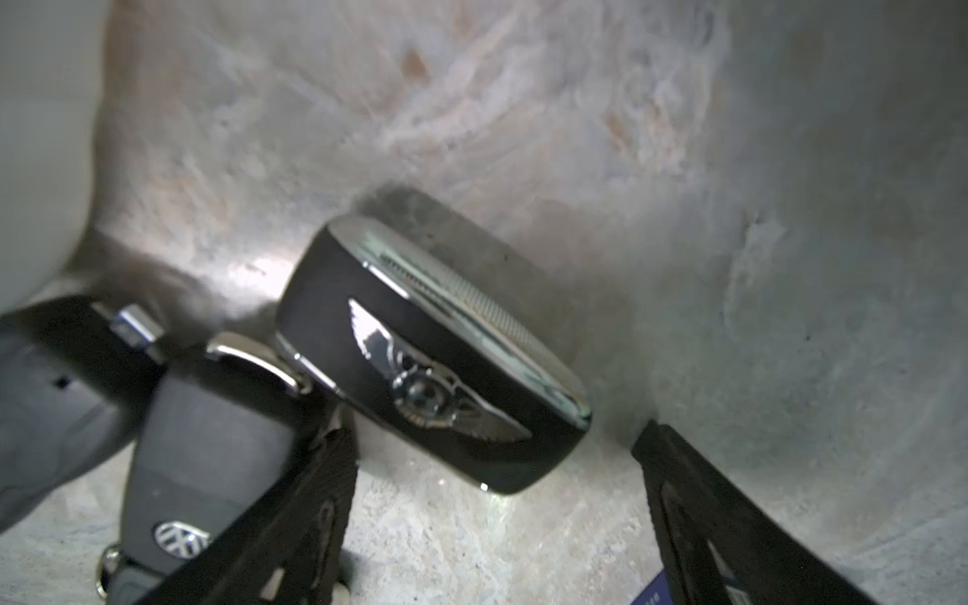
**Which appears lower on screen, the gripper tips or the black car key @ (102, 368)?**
the gripper tips

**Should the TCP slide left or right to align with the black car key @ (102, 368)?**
left

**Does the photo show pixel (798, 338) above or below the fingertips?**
above

